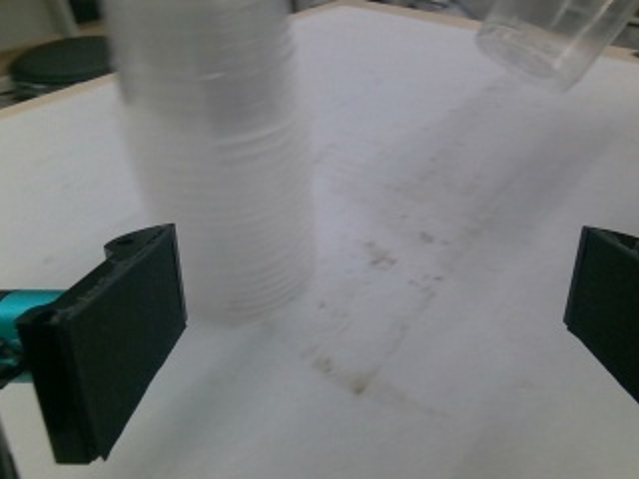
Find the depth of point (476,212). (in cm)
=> ~25cm.
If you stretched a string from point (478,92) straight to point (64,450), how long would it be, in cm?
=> ~40cm.
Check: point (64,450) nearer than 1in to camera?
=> No.
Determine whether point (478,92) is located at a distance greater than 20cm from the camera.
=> Yes.
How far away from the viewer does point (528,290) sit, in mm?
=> ~208mm.
